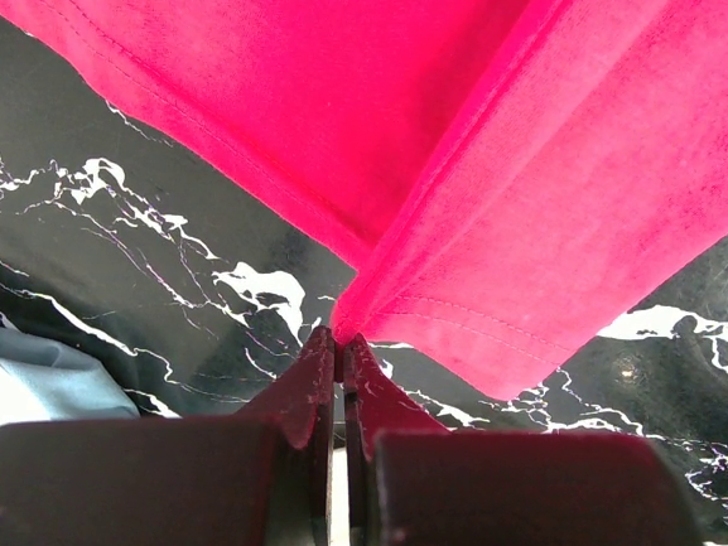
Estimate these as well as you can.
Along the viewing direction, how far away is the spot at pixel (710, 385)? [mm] That's 181 mm.
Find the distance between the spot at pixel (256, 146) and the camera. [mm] 162 mm from the camera.
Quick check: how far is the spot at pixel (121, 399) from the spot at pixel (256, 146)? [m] Roughly 0.181 m.
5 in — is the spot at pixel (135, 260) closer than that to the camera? No
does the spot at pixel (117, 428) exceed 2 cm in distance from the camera Yes
